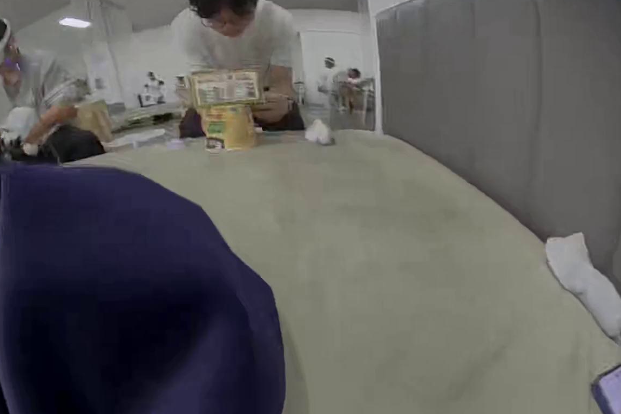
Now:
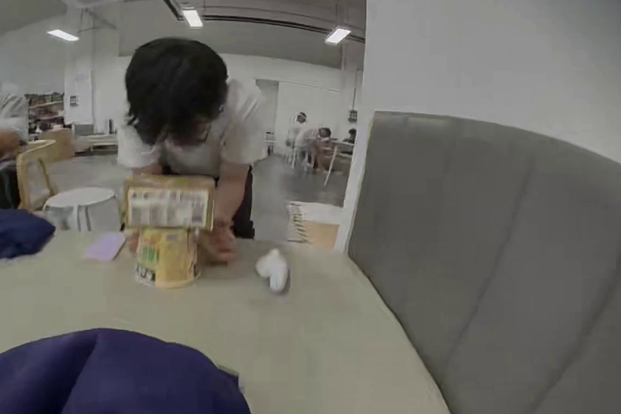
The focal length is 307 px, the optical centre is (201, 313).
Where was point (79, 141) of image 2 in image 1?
[113, 119]
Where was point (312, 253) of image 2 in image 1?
[354, 131]
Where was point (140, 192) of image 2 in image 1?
[203, 79]
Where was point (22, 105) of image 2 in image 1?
[62, 74]
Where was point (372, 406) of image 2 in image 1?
[418, 182]
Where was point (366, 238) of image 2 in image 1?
[394, 109]
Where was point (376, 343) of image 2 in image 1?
[414, 162]
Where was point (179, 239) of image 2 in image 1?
[239, 111]
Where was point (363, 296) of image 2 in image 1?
[399, 146]
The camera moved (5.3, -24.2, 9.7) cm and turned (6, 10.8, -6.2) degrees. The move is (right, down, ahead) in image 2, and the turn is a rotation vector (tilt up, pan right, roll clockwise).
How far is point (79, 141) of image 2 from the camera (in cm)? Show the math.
Same point in image 1: (113, 119)
Lens distortion: too large to triangulate
Depth ~ 679.7 cm
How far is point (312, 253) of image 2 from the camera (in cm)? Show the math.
Same point in image 1: (354, 131)
Lens distortion: too large to triangulate
Depth ~ 73.8 cm
